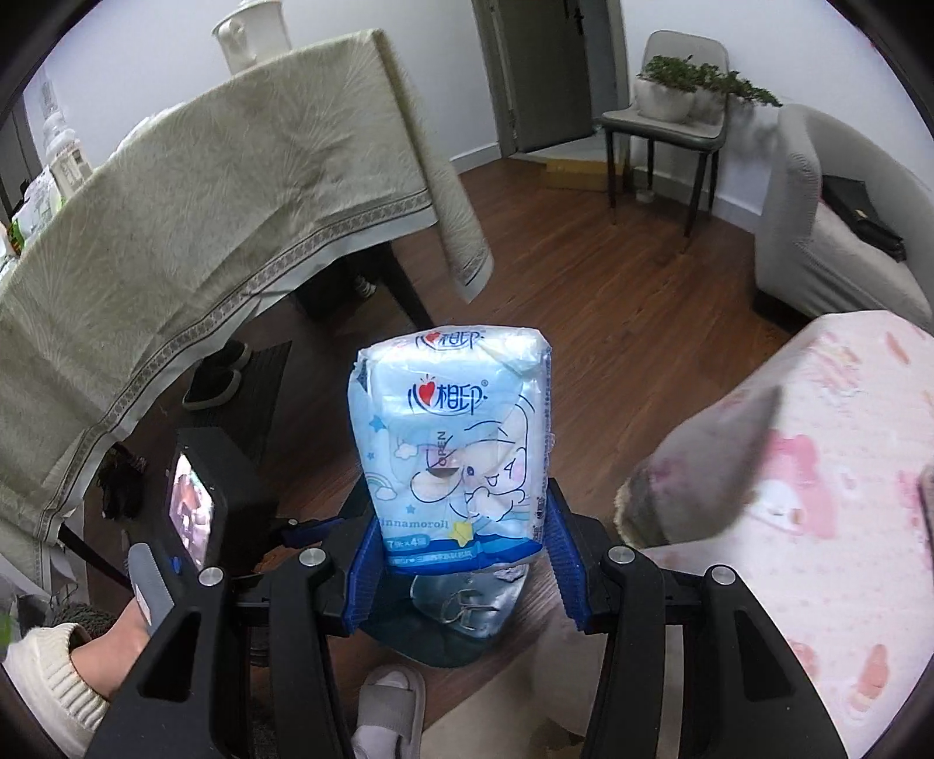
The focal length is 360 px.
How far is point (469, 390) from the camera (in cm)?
9.4
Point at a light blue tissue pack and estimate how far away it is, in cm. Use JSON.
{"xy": [449, 407], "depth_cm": 9.4}
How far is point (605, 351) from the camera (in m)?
0.816
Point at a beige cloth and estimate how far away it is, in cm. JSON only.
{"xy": [306, 154], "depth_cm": 30.8}
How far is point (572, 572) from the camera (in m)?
0.076
